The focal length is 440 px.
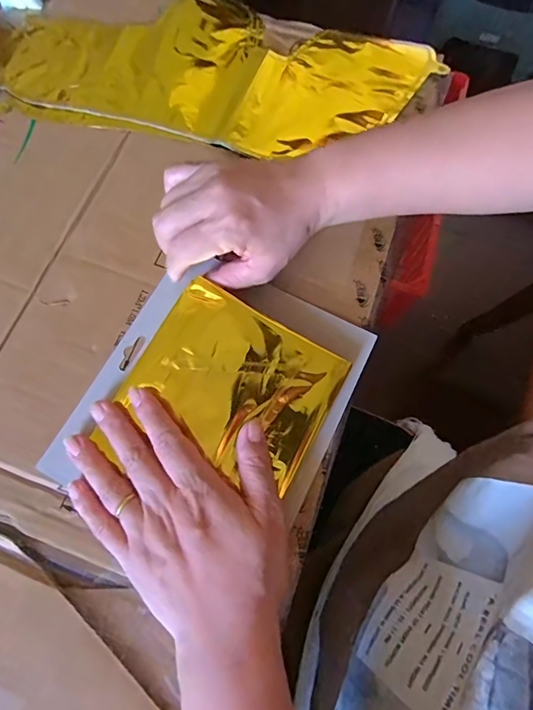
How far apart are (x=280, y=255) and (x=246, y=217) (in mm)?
39

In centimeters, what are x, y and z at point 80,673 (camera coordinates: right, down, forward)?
(-10.5, 17.8, 25.3)

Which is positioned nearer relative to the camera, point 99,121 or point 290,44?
point 99,121

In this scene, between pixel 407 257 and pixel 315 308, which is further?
pixel 407 257

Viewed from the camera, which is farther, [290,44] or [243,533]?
[290,44]

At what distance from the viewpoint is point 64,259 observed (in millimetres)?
332

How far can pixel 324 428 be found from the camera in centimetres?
30.6

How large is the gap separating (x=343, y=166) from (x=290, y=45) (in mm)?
235

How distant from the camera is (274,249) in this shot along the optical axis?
287 millimetres

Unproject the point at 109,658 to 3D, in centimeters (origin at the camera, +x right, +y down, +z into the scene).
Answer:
(-9.0, 17.2, 25.7)

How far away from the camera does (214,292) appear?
0.303 m

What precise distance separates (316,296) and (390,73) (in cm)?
24.6

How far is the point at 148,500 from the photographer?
0.858ft

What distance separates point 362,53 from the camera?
0.415m

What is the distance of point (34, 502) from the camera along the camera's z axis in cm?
28.1

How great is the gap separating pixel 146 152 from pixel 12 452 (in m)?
0.261

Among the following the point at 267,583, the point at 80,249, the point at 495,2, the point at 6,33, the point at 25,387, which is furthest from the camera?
the point at 495,2

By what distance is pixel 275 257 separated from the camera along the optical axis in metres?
0.292

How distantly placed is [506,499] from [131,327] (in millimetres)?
284

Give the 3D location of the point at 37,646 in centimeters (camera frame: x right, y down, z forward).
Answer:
(-13.2, 16.7, 25.7)

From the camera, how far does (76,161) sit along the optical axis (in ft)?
1.190

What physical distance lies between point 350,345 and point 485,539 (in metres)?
0.157

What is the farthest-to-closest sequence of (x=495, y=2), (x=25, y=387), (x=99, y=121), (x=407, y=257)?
(x=495, y=2) → (x=407, y=257) → (x=99, y=121) → (x=25, y=387)
